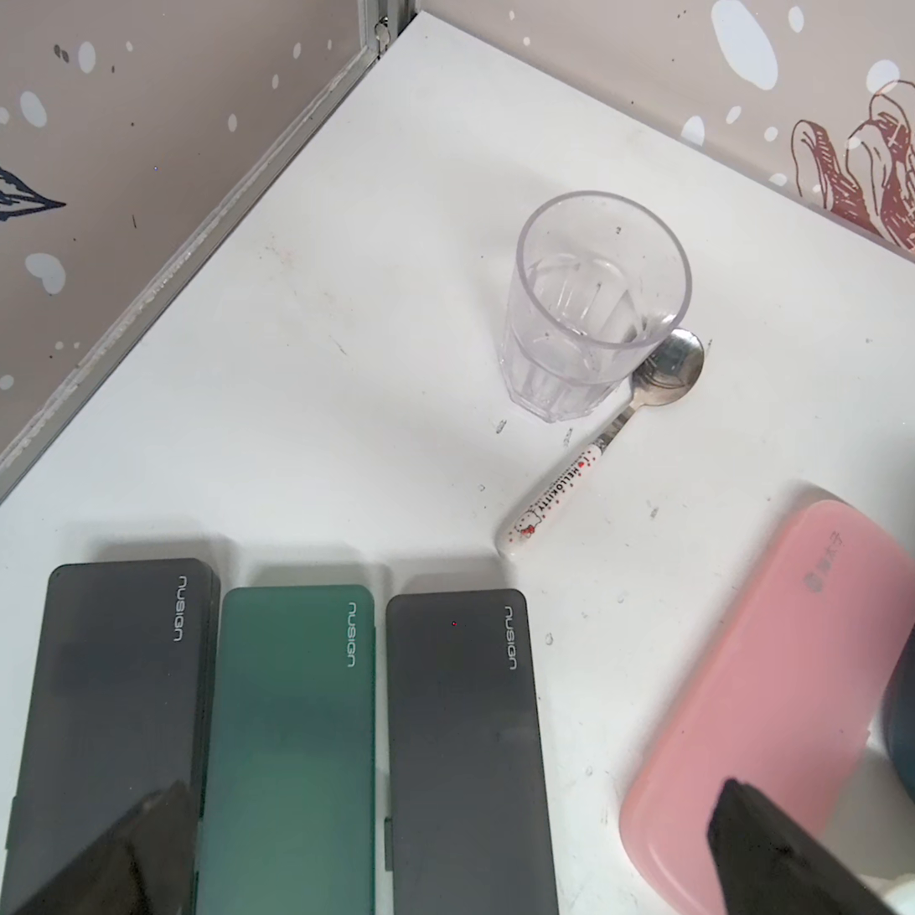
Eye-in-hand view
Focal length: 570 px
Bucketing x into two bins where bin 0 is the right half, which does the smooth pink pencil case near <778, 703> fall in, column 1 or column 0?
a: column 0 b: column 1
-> a
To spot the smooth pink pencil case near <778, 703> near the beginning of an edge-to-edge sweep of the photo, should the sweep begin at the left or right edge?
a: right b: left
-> a
